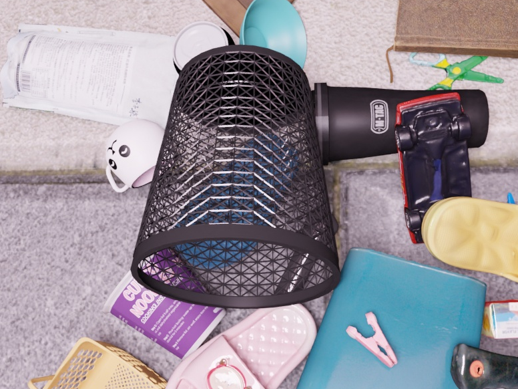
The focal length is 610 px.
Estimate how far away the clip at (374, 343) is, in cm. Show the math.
Opposite edges: (365, 315), (397, 359)
Physical span parallel to the image plane ≈ 5.4 cm
Apparent span = √((397 - 365)² + (359 - 315)²) = 54 px
Distance = focal length × physical span / apparent span = 610 × 5.4 / 54 = 61.0 cm
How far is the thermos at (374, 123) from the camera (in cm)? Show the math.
Opposite edges: (316, 123), (489, 114)
Physical span parallel to the image plane ≈ 22.0 cm
Apparent span = √((489 - 316)² + (123 - 114)²) = 173 px
Distance = focal length × physical span / apparent span = 610 × 22.0 / 173 = 77.6 cm
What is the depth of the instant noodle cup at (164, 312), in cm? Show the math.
Opposite edges: (120, 280), (208, 337)
Physical span parallel to the image plane ≈ 13.5 cm
Apparent span = √((208 - 120)² + (337 - 280)²) = 105 px
Distance = focal length × physical span / apparent span = 610 × 13.5 / 105 = 78.4 cm
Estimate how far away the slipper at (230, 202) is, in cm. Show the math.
Opposite edges: (291, 145), (187, 262)
Physical span parallel to the image plane ≈ 20.8 cm
Apparent span = √((291 - 187)² + (262 - 145)²) = 157 px
Distance = focal length × physical span / apparent span = 610 × 20.8 / 157 = 80.8 cm
